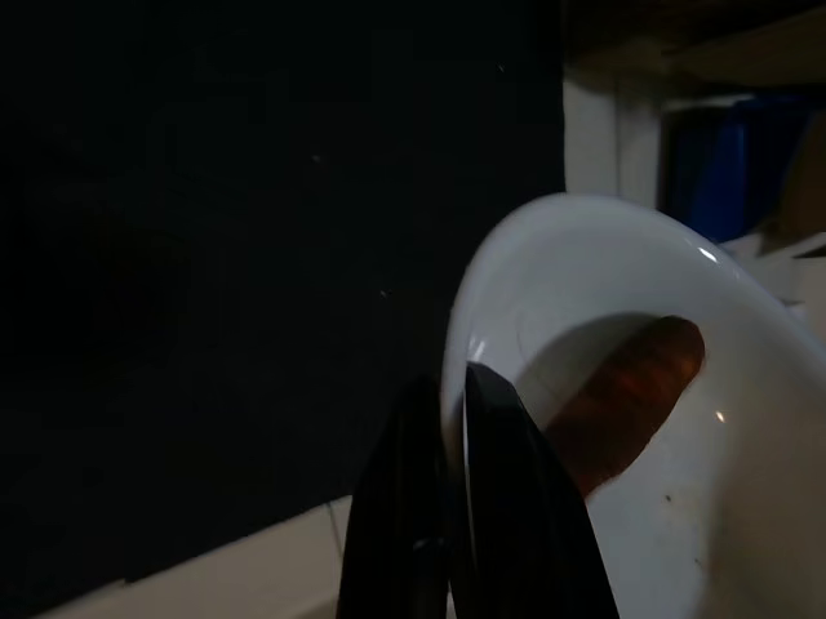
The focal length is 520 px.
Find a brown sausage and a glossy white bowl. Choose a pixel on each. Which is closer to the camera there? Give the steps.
Brown sausage: pixel (603, 428), depth ≈ 13.2 cm
Glossy white bowl: pixel (710, 529), depth ≈ 15.8 cm
Depths: 13.2 < 15.8
Closer: brown sausage
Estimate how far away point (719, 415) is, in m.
0.173
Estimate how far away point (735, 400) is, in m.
0.173
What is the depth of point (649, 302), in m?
0.166
